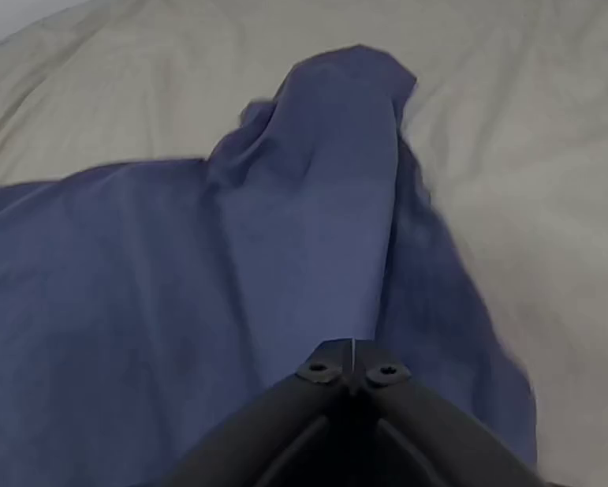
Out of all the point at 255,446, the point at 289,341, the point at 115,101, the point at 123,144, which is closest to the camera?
the point at 255,446

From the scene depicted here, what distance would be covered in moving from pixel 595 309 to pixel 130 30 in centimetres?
68.6

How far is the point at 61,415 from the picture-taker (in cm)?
26.6

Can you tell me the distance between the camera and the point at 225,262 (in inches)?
11.23

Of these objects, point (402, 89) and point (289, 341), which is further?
point (402, 89)

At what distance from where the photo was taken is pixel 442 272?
9.29 inches

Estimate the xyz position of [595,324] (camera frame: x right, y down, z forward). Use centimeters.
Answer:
(14.7, 4.9, 19.9)

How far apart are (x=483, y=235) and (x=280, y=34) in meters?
0.337

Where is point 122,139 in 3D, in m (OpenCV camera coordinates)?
(-0.185, -0.098, 0.424)

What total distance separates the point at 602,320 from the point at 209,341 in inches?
8.38

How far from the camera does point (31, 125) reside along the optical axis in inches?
20.21

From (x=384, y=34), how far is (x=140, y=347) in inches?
13.75

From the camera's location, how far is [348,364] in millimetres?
105

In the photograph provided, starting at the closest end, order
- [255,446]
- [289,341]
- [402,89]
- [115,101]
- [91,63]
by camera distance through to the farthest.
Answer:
[255,446]
[289,341]
[402,89]
[115,101]
[91,63]

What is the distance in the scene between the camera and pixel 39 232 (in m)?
0.371

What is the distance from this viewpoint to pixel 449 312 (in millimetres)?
221

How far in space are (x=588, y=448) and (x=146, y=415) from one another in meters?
0.233

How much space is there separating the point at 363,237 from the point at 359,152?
0.214 ft

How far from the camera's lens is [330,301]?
235mm

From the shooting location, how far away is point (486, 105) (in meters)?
0.298

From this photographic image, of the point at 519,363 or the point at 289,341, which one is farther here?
the point at 289,341

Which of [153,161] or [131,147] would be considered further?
[131,147]

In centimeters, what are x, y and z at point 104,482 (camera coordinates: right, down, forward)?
(-11.8, 14.5, 23.1)
